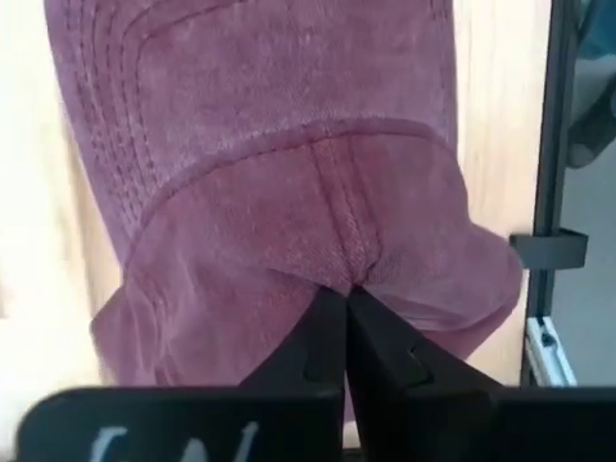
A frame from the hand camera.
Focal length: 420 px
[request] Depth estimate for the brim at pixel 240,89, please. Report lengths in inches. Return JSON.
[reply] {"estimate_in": 4.3}
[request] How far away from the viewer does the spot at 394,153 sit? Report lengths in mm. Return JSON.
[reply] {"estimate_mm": 108}
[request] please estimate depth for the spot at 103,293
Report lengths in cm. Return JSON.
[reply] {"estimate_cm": 30.4}
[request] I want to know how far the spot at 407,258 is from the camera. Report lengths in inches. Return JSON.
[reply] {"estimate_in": 4.2}
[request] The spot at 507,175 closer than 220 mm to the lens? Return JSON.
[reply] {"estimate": false}
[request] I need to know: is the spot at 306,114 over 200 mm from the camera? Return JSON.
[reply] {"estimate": false}
